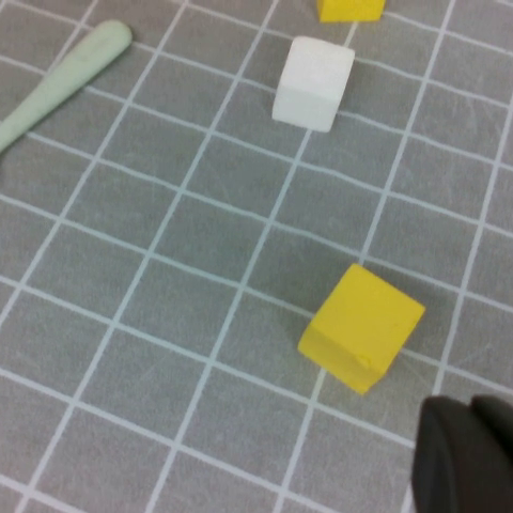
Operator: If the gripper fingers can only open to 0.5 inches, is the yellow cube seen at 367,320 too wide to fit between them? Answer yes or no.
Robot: yes
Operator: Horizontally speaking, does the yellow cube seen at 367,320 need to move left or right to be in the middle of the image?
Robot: left
